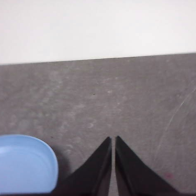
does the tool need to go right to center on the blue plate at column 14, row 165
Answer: no
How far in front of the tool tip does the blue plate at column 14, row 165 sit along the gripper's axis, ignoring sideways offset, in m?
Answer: The blue plate at column 14, row 165 is 0.121 m ahead.
